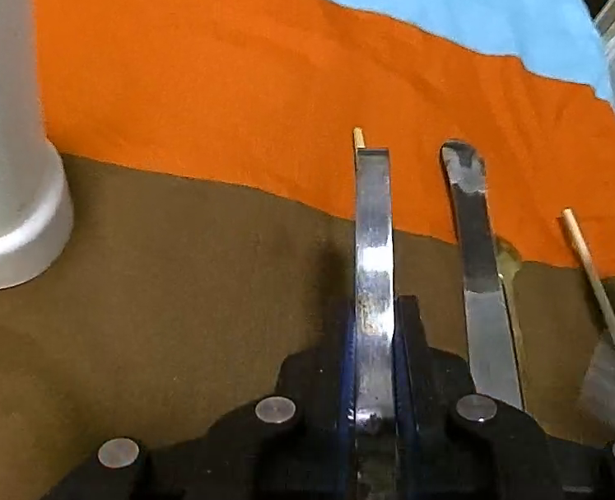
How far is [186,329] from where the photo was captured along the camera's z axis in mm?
161

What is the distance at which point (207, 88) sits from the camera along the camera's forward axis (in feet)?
0.693

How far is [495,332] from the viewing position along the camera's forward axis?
18.9 centimetres

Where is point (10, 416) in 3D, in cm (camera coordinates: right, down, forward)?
(-8.9, 5.1, 12.6)

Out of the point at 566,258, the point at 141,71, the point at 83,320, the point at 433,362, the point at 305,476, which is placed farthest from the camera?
the point at 566,258

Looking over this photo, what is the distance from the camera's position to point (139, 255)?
169 millimetres

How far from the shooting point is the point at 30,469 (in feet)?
0.394

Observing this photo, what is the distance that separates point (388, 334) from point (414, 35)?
0.226 m

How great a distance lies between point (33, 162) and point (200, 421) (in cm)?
9.0

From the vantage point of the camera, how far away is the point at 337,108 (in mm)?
229

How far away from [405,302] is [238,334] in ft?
0.223

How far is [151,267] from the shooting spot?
16.9 centimetres

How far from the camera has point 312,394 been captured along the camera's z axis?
0.298 feet

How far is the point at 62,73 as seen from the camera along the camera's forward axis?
0.625ft

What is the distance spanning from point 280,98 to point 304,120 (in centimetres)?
1.6

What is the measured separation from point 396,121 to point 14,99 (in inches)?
7.03

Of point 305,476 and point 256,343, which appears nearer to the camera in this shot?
point 305,476

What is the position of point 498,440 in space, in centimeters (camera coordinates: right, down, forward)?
(2.9, 3.1, 7.2)

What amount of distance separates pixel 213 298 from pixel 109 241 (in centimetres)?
4.2

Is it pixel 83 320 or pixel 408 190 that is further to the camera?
pixel 408 190

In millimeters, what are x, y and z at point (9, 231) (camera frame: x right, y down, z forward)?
(-91, -3, 136)

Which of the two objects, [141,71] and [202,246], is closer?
[202,246]

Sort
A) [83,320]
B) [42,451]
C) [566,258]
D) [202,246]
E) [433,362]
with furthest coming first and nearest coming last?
[566,258], [202,246], [83,320], [42,451], [433,362]
